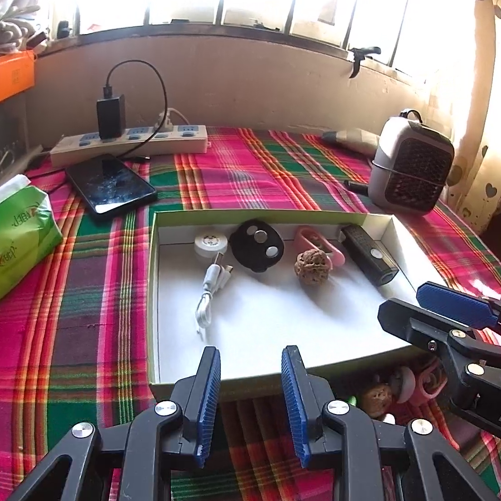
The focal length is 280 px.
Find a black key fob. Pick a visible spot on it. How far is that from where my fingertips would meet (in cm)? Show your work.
Where the fingertips would meet: at (249, 356), depth ~ 13.1 cm
Black key fob: at (257, 245), depth ~ 22.8 cm
Forward = object depth - fingertip depth = 22.8 - 13.1 = 9.7 cm
Right of the fingertips ~ 0.7 cm
Down from the fingertips ~ -6.6 cm
Straight-line distance = sqrt(forward**2 + right**2 + down**2) = sqrt(9.7**2 + 0.7**2 + (-6.6)**2) = 11.8 cm
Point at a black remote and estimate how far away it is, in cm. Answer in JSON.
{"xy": [369, 255], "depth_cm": 23.6}
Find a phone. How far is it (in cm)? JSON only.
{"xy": [110, 188], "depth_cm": 27.9}
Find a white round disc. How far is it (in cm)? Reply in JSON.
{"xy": [210, 244], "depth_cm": 21.9}
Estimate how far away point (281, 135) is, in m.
0.508
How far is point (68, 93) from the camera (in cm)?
35.9
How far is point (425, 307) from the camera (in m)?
0.159
